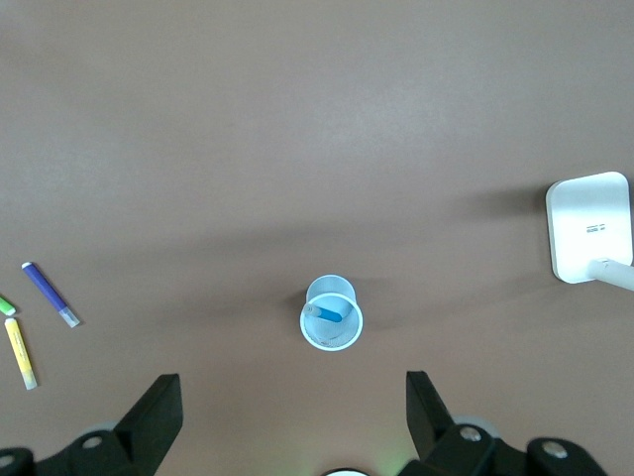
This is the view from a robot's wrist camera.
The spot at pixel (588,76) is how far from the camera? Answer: 57.1cm.
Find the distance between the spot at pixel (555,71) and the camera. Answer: 57.1cm.
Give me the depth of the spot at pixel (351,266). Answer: 63.4cm.
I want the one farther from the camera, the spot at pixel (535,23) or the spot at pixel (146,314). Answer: The spot at pixel (146,314).
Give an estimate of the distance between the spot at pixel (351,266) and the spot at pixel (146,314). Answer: 36.2cm.
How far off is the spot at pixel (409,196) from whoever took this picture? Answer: 61.0cm.
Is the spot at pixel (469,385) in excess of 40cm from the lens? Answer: Yes.
